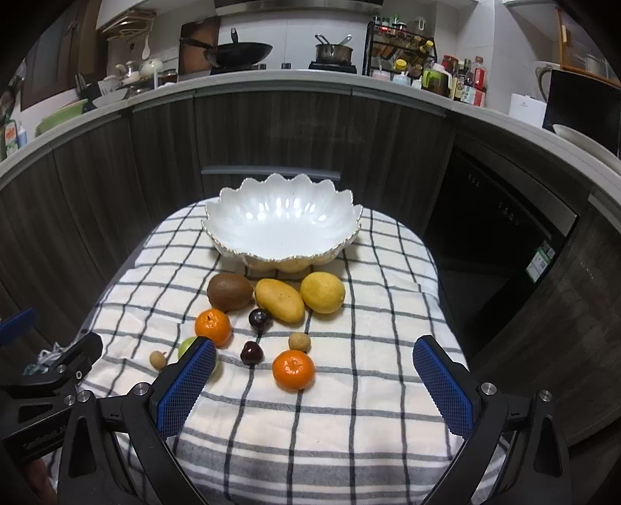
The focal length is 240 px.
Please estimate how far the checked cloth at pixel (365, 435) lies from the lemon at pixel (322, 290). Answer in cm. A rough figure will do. 19
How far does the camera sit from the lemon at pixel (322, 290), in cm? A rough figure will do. 30
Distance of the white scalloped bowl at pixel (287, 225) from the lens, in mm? 482
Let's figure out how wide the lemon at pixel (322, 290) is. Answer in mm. 60
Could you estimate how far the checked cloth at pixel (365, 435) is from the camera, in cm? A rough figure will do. 21
